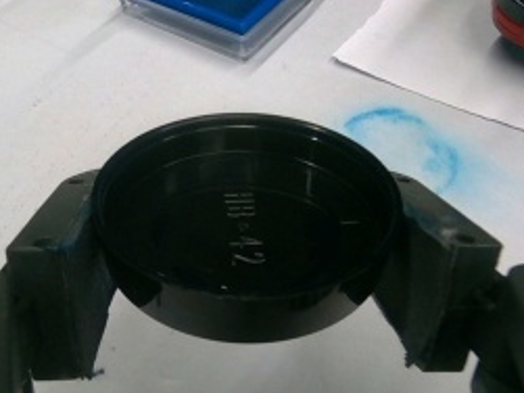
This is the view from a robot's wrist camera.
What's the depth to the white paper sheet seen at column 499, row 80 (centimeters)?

18.9 cm.

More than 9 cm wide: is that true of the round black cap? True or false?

False.

